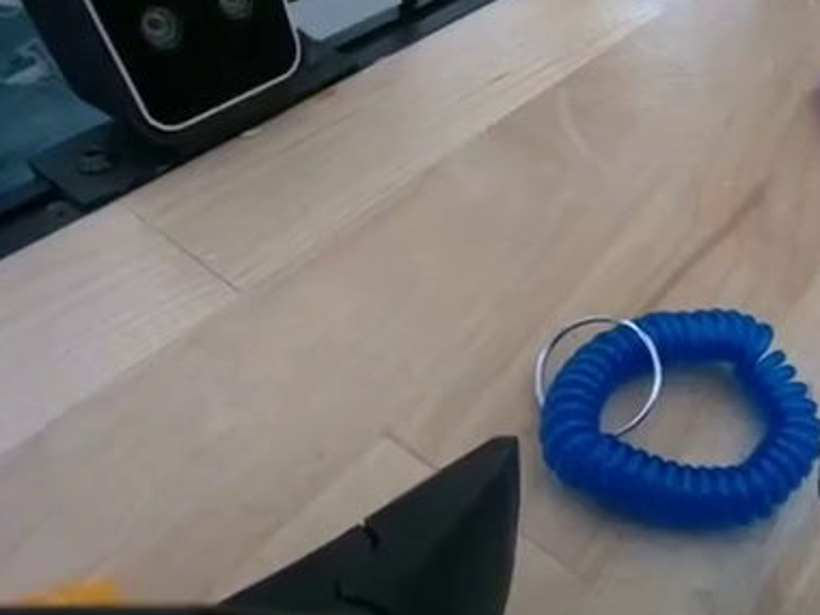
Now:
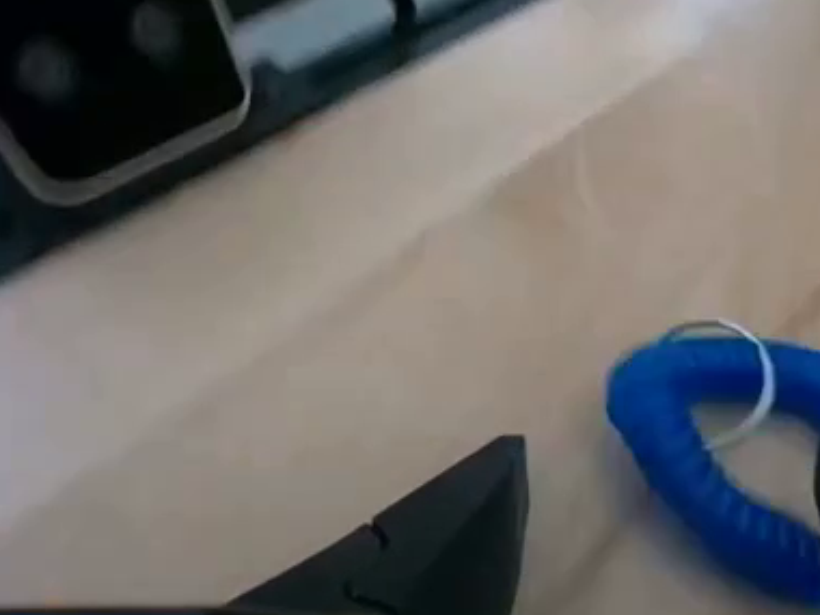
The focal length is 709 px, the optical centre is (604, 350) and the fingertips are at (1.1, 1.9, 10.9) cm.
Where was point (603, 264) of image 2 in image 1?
[585, 179]
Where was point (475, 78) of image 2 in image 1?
[469, 48]
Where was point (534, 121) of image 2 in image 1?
[520, 77]
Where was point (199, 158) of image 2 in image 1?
[263, 112]
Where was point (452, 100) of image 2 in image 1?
[451, 65]
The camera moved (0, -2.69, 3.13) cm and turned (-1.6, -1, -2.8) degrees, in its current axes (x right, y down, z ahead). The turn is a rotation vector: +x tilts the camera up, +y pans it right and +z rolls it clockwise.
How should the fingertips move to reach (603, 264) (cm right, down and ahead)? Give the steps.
Match in image 1: (585, 179)
Lens distortion: small
With the camera's turn undone = (585, 179) rotated by (1.6, 1, 2.8) degrees = (606, 158)
Disparity in y = 158 - 264 = -106 px
Pixels from centre = 158 - 350 = -192 px
Depth = (focal length × move down - pixels from centre × move ahead) / disparity = (709 × (-2.69) - (-192) × 3.13) / (-106) = (-1907.21 - (-600.96)) / (-106) = -1306.25 / (-106) = 12.3 cm
Right of the camera = (x - centre x) × depth / focal length = (603 - 604) × 12.3 / 709 = 0.0 cm
Down from the camera = (y - centre y) × depth / focal length = (264 - 350) × 12.3 / 709 = -1.5 cm
From the fingertips = (right, down, depth) - fingertips = (0.0, -1.5, 12.3) - (1.1, 1.9, 10.9) = (-1.1, -3.4, 1.4) cm
Between the fingers? no
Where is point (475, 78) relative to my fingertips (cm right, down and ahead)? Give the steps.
Match in image 1: (469, 48)
Lens distortion: small
With the camera's turn undone = (469, 48) rotated by (1.6, 1, 2.8) degrees = (496, 19)
Disparity in y = 19 - 78 = -59 px
Pixels from centre = 19 - 350 = -331 px
Depth = (focal length × move down - pixels from centre × move ahead) / disparity = (709 × (-2.69) - (-331) × 3.13) / (-59) = (-1907.21 - (-1036.03)) / (-59) = -871.18 / (-59) = 14.8 cm
Right of the camera = (x - centre x) × depth / focal length = (475 - 604) × 14.8 / 709 = -2.7 cm
Down from the camera = (y - centre y) × depth / focal length = (78 - 350) × 14.8 / 709 = -5.7 cm
From the fingertips = (right, down, depth) - fingertips = (-2.7, -5.7, 14.8) - (1.1, 1.9, 10.9) = (-3.8, -7.6, 3.9) cm
Between the fingers? no
